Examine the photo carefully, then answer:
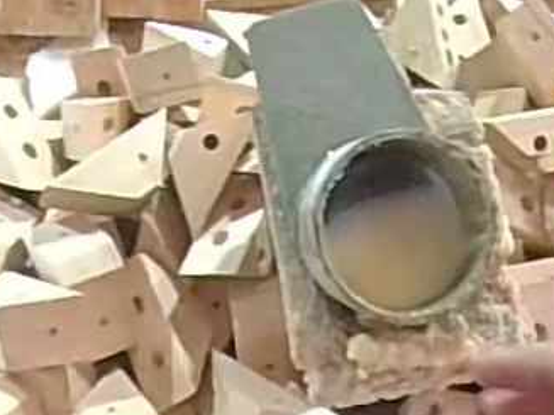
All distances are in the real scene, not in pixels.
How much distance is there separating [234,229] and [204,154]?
46 mm

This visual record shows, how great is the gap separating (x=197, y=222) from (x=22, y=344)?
119 millimetres

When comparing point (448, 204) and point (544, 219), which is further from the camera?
point (544, 219)

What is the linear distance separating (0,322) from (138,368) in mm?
85

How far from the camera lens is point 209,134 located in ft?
1.852

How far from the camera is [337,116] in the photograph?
470mm

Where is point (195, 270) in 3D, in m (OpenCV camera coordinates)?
(-0.045, 0.035, 0.550)

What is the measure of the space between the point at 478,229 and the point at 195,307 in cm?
20.3

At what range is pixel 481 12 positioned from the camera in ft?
2.256

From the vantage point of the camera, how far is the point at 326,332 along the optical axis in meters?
0.459

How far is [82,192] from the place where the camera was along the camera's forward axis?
55.1 centimetres

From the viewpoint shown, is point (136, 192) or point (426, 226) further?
point (136, 192)

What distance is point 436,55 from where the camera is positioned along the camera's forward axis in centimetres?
64.6

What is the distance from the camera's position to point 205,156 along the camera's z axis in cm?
56.8

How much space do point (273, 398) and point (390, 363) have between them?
9.4 cm

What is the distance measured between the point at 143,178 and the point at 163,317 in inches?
3.10

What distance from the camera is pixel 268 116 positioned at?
46.5 centimetres

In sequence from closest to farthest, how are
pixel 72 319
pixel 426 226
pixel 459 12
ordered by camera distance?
pixel 426 226 < pixel 72 319 < pixel 459 12

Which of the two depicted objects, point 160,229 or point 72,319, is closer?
point 72,319

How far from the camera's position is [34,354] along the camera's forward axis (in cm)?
51.4

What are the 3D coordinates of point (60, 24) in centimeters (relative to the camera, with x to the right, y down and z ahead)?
(-15.3, -13.0, 70.4)

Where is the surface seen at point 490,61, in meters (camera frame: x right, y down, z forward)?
(0.140, -0.095, 0.634)

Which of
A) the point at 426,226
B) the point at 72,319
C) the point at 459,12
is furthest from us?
the point at 459,12
